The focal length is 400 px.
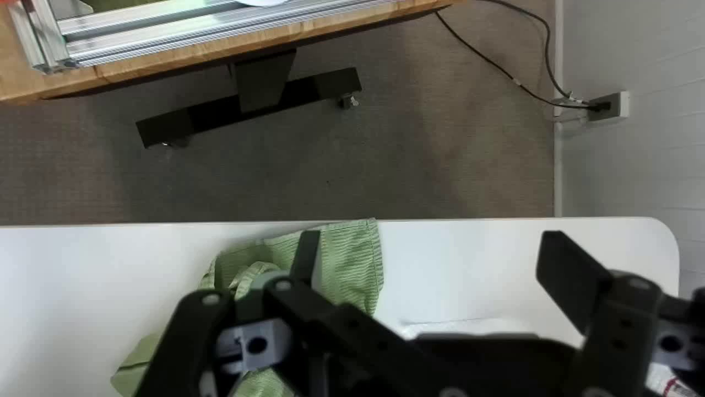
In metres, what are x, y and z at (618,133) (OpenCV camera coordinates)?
(0.852, -0.217, 1.309)

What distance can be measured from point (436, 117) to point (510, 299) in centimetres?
97.2

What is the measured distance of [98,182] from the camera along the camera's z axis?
1.203 meters

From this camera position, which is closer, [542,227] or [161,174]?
[542,227]

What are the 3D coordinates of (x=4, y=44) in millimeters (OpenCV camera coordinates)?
(-365, -162, 422)

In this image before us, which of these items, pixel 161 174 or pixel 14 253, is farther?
pixel 161 174

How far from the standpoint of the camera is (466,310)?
586mm

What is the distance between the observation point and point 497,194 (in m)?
1.529

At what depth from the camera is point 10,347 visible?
45.0 cm

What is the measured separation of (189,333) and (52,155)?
137.5 cm

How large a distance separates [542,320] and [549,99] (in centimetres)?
121.4

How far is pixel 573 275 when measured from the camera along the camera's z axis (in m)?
0.135

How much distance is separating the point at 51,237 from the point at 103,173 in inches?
33.93

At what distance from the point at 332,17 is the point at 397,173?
37.46 inches

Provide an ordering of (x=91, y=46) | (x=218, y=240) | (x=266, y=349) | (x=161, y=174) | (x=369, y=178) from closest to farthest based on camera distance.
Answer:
(x=266, y=349) < (x=91, y=46) < (x=218, y=240) < (x=161, y=174) < (x=369, y=178)

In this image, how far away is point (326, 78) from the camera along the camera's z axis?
128.3 centimetres

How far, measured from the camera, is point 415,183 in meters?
1.450

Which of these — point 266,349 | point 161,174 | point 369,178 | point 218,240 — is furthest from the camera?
point 369,178

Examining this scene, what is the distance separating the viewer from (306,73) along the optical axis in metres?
1.345

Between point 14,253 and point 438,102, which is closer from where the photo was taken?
point 14,253

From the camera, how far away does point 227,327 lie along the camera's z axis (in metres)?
0.103

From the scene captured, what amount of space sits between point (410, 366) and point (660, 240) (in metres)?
0.777

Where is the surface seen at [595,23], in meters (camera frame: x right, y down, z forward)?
(0.832, -0.611, 1.402)
